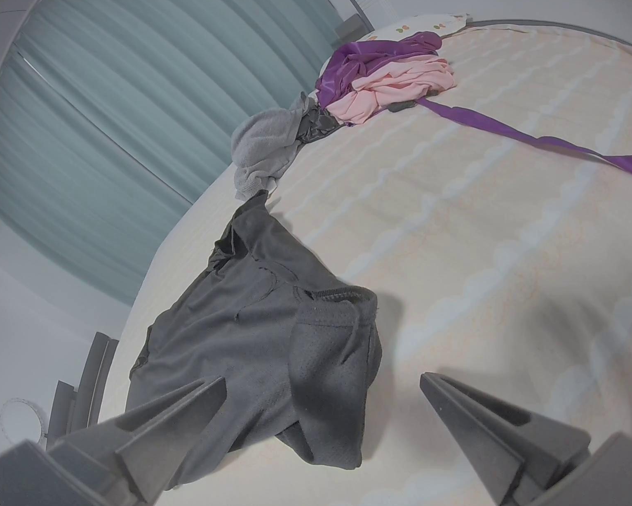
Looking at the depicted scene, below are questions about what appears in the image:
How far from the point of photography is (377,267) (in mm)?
162

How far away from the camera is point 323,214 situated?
251 millimetres

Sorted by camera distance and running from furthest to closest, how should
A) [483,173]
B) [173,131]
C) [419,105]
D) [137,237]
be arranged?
[137,237] > [173,131] > [419,105] > [483,173]

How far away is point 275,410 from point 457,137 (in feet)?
1.014

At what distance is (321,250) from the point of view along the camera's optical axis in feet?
0.705

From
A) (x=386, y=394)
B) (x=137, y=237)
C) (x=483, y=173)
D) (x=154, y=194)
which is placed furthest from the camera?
(x=137, y=237)

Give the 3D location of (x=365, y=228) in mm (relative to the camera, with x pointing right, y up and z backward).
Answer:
(46, 22, -194)

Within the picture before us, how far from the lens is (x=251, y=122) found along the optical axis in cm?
42.6

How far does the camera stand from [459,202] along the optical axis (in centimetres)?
14.8

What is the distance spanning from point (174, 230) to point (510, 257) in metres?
1.504

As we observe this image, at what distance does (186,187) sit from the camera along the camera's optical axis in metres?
1.479

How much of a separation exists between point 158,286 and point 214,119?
46.83 inches

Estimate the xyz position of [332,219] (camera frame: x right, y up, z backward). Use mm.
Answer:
(18, 36, -233)

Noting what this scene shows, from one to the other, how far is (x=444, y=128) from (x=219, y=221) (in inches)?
20.19

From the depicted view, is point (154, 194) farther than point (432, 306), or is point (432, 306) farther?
point (154, 194)

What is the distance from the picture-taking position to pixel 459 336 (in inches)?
3.88

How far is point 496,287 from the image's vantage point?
0.326 ft

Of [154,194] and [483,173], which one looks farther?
[154,194]

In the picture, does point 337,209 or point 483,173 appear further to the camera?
point 337,209

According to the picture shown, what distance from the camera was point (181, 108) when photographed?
1136 mm

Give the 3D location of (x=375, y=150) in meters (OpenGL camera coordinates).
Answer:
(0.078, 0.137, -0.268)

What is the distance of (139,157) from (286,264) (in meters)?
1.761

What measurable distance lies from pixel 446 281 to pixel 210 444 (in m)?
0.235
